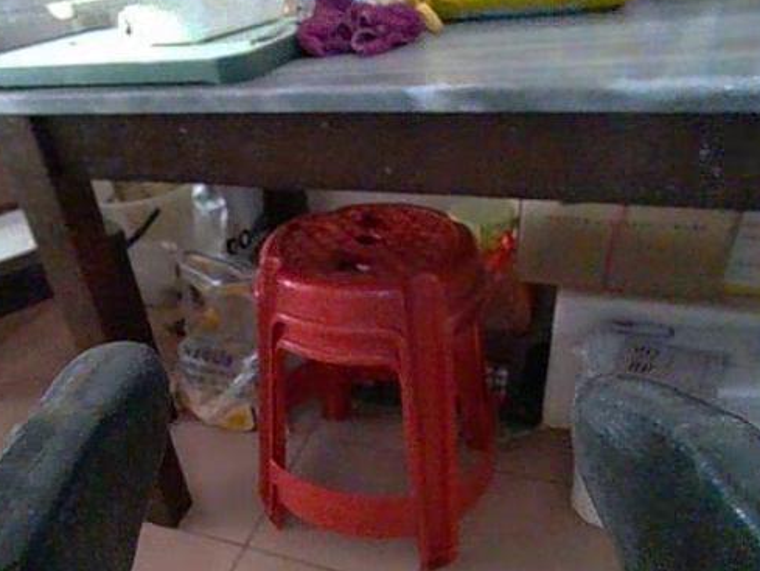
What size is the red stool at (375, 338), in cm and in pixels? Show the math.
Actual size ~ 47.1 cm
Endpoints: (373, 205), (379, 537)
Size in pixels = sqrt((379 - 373)**2 + (537 - 205)**2) = 332 px
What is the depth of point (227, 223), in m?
1.178
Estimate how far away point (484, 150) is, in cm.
48.1
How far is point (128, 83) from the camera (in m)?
0.568
